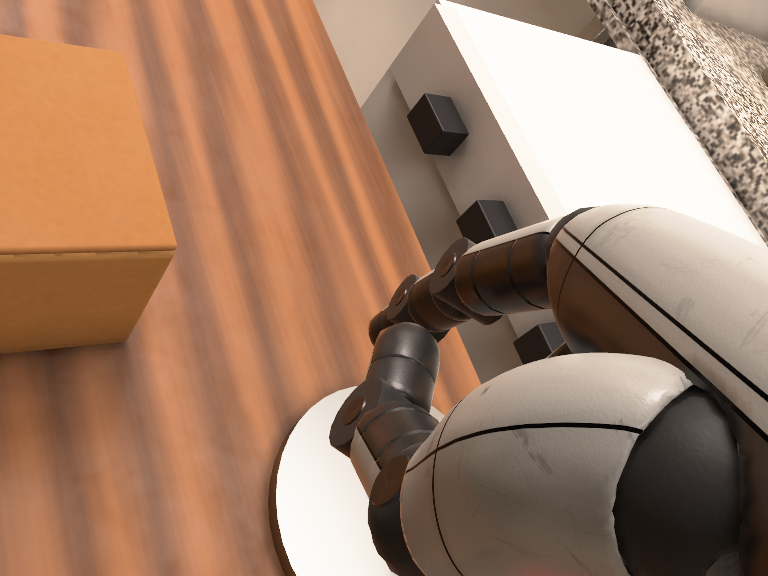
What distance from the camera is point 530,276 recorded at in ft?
0.600

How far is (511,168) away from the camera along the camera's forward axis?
642 mm

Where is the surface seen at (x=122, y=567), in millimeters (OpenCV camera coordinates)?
(-135, 144, 355)

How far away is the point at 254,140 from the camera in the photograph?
1.871 ft

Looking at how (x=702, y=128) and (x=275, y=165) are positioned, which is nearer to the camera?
(x=275, y=165)

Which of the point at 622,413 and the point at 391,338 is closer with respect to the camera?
the point at 622,413

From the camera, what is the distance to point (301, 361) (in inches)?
18.89

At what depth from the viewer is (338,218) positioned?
1.884 feet

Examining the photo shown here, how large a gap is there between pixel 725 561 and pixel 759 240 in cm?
85.5

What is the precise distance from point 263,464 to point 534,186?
35.5 cm

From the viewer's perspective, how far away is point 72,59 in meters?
0.376

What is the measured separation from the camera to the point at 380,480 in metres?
0.154

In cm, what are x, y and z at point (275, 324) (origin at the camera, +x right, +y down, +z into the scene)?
(-7.6, 2.6, 48.5)

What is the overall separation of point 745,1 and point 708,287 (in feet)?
3.737

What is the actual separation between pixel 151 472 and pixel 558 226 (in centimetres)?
29.9

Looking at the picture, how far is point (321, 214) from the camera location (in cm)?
56.6

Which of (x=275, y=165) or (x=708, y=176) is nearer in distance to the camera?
(x=275, y=165)

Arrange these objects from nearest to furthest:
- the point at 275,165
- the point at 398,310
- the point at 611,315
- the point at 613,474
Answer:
the point at 613,474
the point at 611,315
the point at 398,310
the point at 275,165

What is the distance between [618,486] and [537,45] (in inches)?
30.39

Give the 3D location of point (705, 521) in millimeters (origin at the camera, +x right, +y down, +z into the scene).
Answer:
(42, 30, 90)

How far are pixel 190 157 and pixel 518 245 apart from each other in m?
0.392

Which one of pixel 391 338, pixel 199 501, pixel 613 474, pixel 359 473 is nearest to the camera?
pixel 613 474

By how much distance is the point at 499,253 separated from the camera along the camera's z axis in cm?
19.8
